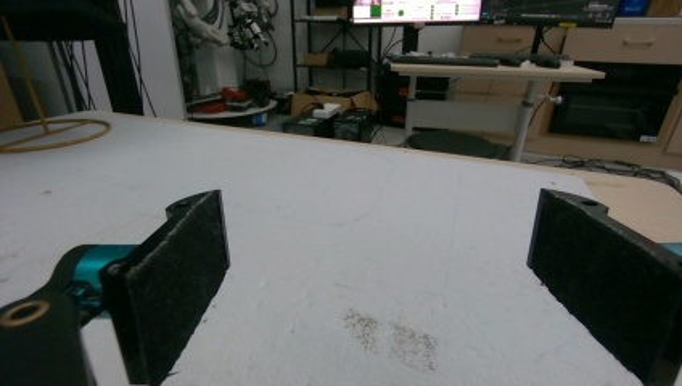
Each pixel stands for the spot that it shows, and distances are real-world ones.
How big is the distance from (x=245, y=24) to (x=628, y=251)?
3279mm

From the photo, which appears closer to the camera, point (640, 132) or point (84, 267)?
point (84, 267)

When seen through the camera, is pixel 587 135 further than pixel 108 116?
Yes

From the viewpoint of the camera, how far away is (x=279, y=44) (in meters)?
3.341

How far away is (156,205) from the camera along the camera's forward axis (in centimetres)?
30.6

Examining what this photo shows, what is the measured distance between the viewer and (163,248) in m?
0.068

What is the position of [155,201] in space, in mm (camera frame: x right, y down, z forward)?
(-166, 7, 312)

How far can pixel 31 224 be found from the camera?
0.901 feet

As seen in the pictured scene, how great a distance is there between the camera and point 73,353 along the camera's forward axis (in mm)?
47

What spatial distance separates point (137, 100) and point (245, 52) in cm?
234.6

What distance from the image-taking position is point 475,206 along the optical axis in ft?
1.032

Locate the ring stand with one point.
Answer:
(52, 134)

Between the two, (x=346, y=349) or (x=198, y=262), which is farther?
(x=346, y=349)

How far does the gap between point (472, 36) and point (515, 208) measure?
229.9cm

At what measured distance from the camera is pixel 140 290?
0.199 ft

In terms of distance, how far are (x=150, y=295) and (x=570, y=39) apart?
269.4 centimetres

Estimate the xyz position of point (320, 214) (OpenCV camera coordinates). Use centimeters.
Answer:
(-1.6, 1.8, 29.7)

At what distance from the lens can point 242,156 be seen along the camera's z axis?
1.395 ft
